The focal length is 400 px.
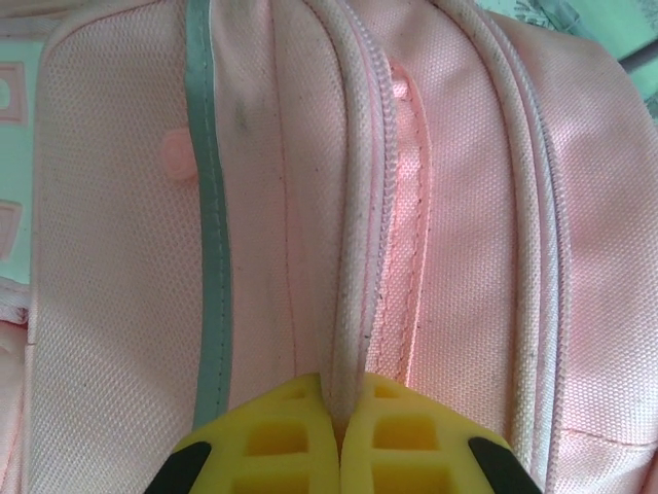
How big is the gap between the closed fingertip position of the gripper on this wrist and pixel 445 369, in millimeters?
31

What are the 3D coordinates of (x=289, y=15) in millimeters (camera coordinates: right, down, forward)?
(-10, -54, 93)

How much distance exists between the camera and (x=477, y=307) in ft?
0.357

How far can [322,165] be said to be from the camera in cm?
8.6

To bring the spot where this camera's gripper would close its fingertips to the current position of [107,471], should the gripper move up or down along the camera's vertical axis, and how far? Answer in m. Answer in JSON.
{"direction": "down", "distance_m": 0.036}

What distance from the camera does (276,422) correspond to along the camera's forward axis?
0.231ft

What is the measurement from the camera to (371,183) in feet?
0.273

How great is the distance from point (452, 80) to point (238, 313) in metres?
0.089

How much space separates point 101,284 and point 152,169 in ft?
0.130

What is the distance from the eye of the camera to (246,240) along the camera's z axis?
111mm

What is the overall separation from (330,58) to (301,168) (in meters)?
0.025

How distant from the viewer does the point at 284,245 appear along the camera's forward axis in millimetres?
105

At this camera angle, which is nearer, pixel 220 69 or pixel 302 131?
pixel 302 131

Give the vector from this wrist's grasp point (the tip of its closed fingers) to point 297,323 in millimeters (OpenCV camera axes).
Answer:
(-11, -15, 9)

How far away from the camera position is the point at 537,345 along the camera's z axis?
0.104 meters

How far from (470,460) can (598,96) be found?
4.63 inches

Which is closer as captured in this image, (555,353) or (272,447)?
(272,447)

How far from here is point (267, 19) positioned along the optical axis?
10.0cm

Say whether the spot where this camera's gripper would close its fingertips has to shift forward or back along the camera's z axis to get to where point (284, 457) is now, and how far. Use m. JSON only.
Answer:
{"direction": "back", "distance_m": 0.034}

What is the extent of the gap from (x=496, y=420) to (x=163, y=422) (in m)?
0.095

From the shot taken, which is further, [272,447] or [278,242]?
[278,242]

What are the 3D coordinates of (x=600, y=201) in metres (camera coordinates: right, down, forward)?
(0.078, -0.014, 0.116)

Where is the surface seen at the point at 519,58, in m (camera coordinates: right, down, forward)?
(0.055, -0.055, 0.116)

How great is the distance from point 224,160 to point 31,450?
0.369 ft

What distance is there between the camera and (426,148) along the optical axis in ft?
0.347
